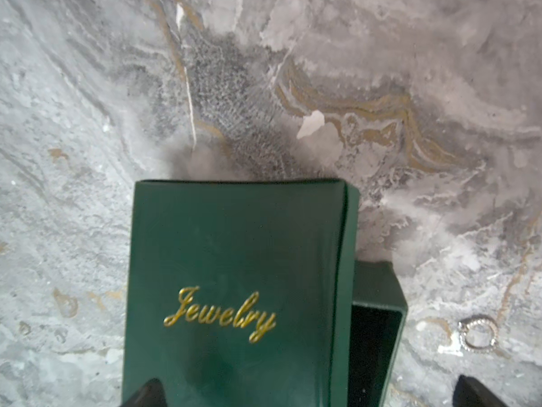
(1) what depth is the spot at pixel (110, 132) at
In cm, please. Return JSON.
Solution: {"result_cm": 14.5}
(2) need distance the spot at pixel (261, 175) to the spot at pixel (502, 41)
In cm, please. Return JSON.
Solution: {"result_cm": 10.3}
(3) is the spot at pixel (261, 175) closer than 8 centimetres to the camera
Return JSON.
Solution: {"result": false}
(4) Depth to the spot at pixel (203, 240), please. In cm, please. Return JSON.
Solution: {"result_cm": 10.4}
(5) If I'm looking through this camera, how far away is the spot at pixel (502, 41) in cm? Return JSON.
Solution: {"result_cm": 10.2}
(6) Along the viewing direction, how far away is the spot at pixel (352, 22) in cm? Return JSON.
Solution: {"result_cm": 11.2}
(7) how far away is the spot at pixel (397, 286) from the camera in this shot
In cm, please. Return JSON.
Solution: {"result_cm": 11.2}
